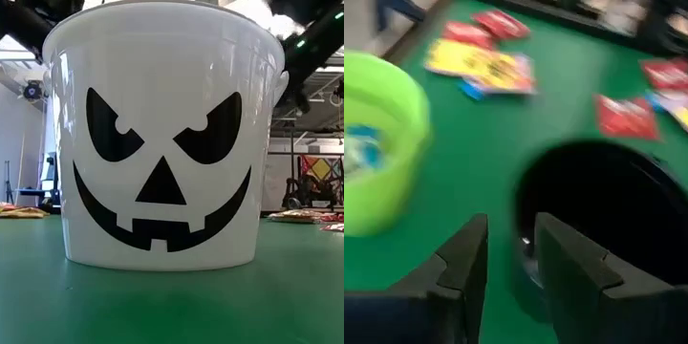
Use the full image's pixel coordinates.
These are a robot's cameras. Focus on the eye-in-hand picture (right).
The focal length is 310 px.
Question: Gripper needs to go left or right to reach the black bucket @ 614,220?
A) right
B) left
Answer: A) right

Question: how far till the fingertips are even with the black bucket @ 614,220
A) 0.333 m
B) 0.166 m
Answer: B) 0.166 m

